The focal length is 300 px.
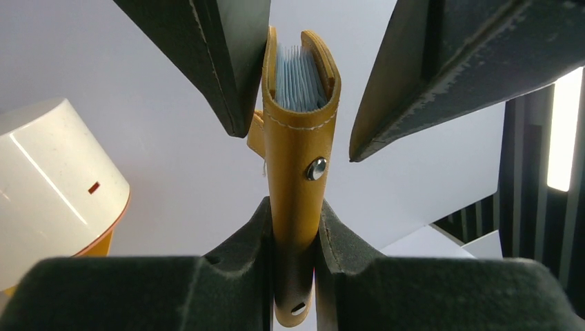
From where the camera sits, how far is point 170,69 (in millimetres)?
587

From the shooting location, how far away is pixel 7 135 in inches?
12.87

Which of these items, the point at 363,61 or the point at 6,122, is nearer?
the point at 6,122

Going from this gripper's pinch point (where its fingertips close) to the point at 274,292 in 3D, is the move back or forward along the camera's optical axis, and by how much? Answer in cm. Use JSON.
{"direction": "back", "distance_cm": 3.5}

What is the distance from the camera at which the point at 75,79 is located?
0.540 meters

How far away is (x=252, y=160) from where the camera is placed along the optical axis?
700mm

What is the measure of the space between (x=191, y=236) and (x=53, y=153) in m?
0.382

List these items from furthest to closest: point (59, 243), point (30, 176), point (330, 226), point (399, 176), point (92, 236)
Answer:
point (399, 176), point (92, 236), point (59, 243), point (30, 176), point (330, 226)

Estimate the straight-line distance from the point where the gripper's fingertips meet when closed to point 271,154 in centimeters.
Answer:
7.6

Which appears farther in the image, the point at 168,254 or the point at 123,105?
the point at 168,254

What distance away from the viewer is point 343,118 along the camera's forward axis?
748mm

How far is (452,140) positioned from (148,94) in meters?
0.839

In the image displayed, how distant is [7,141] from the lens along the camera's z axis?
1.072 feet

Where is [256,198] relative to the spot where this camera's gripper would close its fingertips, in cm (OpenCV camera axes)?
(-10.0, 5.2, 58.2)

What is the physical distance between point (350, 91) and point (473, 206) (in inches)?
30.09

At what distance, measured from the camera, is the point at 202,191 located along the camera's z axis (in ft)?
2.230

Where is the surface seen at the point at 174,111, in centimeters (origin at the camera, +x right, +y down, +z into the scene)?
(-25.4, -12.1, 61.1)

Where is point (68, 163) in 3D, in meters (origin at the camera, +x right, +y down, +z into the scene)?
(-0.295, -0.009, 0.381)

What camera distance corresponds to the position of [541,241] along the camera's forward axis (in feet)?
4.189

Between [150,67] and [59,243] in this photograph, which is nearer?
[59,243]

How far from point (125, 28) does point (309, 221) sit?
2.031 ft

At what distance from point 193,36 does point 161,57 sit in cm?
59.7

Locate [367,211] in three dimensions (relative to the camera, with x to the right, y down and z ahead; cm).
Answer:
(20.0, 11.8, 86.8)

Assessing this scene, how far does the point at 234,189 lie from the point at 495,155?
893mm

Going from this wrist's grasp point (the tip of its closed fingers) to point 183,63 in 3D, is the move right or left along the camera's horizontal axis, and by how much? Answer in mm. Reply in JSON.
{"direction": "left", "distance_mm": 27}

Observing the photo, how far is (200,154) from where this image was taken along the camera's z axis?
0.654 meters

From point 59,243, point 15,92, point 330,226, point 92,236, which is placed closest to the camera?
point 330,226
